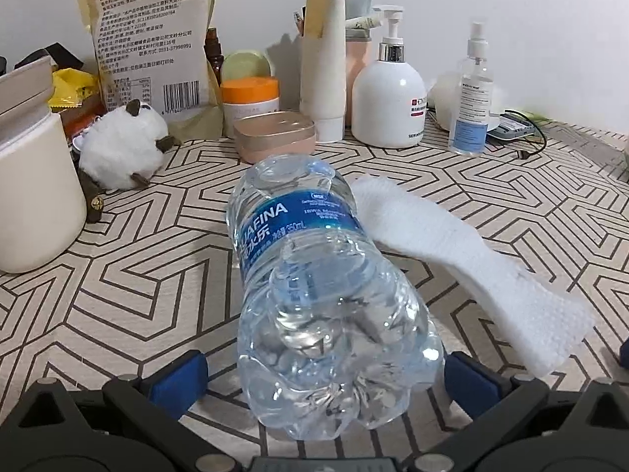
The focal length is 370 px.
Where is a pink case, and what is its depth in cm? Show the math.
Location: (275, 133)
Opposite edges: (234, 143), (314, 128)
Span in pixels = √((314 - 234)² + (143 - 128)²) = 81 px
Physical span ≈ 7.3 cm
Depth = focal length × physical span / span in pixels = 370 × 7.3 / 81 = 33.3 cm
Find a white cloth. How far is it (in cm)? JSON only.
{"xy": [467, 260], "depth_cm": 19.2}
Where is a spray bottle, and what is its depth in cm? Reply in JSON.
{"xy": [472, 95], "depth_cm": 30.0}
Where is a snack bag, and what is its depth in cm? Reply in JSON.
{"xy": [150, 36], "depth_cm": 29.0}
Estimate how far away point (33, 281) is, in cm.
19.5
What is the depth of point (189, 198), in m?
0.271
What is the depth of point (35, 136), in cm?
16.6
